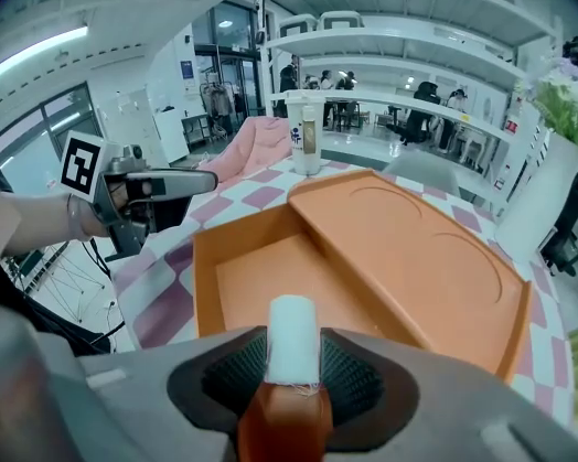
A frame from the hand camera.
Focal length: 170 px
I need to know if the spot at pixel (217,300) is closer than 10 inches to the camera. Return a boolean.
true

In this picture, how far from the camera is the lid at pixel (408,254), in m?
around 0.117 meters

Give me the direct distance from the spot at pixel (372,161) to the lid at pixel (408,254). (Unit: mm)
around 1296 millimeters

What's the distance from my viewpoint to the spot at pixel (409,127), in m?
around 1.755 meters

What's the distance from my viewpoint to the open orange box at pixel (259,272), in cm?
around 19.3 centimeters

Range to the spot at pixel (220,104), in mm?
around 3771 millimeters

